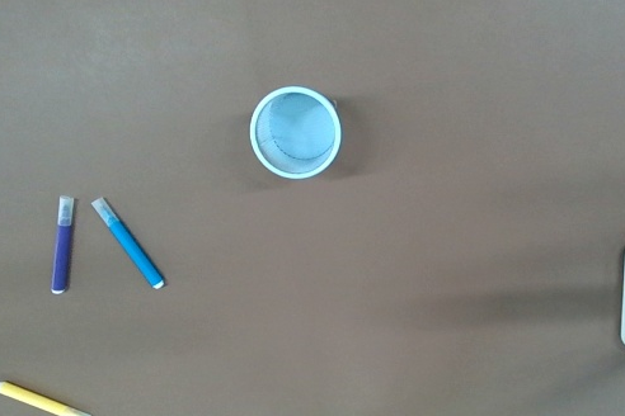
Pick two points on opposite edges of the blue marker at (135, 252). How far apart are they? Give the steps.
Actual span ≈ 13.3 cm
Edges: (97, 200), (161, 287)
Apparent span = √((161 − 97)² + (287 − 200)²) = 108 px
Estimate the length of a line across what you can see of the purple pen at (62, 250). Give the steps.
Actual span ≈ 13.1 cm
Edges: (59, 294), (68, 196)
Apparent span = √((68 − 59)² + (294 − 196)²) = 98 px
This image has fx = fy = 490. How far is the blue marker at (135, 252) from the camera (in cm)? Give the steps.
Distance = focal length × actual span / apparent span = 490 × 13.3 / 108 = 60.3 cm
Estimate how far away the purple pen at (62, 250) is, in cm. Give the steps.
Distance = focal length × actual span / apparent span = 490 × 13.1 / 98 = 65.5 cm
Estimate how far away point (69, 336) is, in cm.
66.9
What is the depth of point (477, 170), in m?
0.595
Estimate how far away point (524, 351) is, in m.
0.675
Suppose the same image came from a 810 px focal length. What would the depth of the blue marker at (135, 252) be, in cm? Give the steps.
Distance = focal length × actual span / apparent span = 810 × 13.3 / 108 = 99.8 cm
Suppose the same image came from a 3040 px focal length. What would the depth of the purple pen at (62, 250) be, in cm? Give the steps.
Distance = focal length × actual span / apparent span = 3040 × 13.1 / 98 = 406.4 cm
